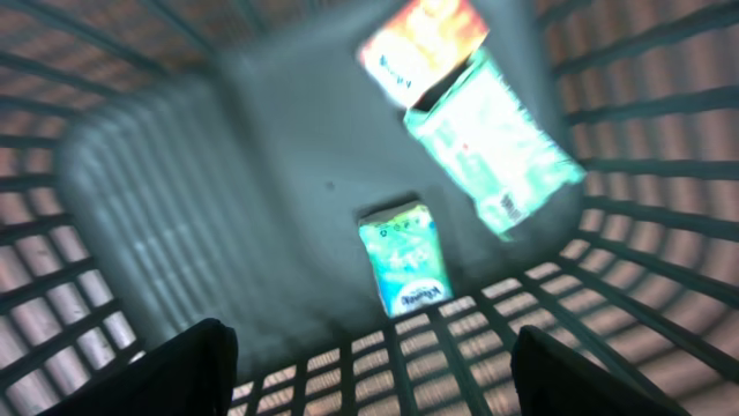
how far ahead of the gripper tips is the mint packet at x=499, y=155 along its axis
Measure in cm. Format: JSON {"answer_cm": 18.2}
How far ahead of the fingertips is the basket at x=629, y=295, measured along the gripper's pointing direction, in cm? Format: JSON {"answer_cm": 10.5}
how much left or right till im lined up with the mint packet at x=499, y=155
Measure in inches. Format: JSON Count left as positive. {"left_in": -3.6}
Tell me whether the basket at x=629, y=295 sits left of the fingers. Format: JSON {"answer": false}
